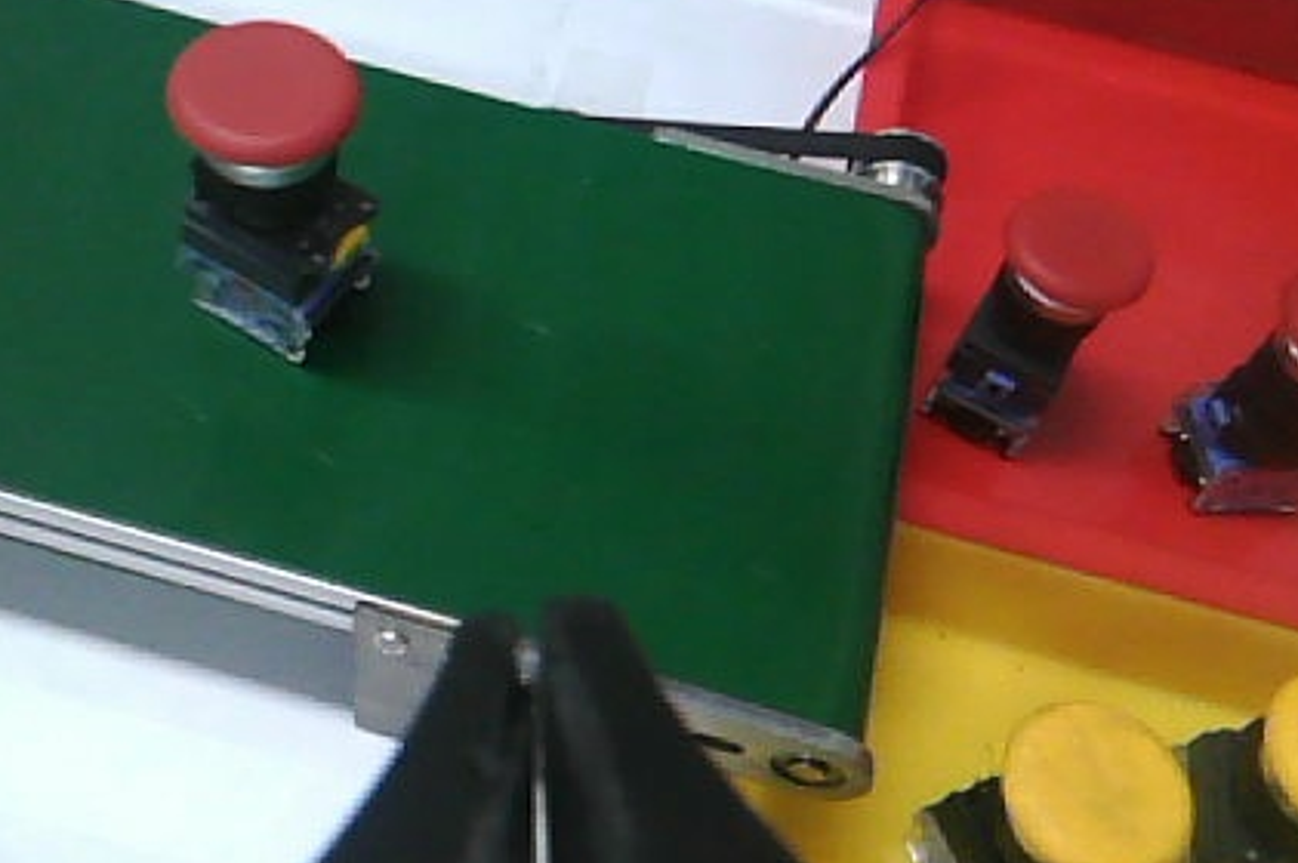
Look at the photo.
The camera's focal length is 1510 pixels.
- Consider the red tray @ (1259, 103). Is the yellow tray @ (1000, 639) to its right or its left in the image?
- Left.
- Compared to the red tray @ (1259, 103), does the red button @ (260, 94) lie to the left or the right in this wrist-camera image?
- Left.
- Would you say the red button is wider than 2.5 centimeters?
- Yep.
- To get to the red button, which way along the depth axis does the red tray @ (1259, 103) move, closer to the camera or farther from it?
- Closer.
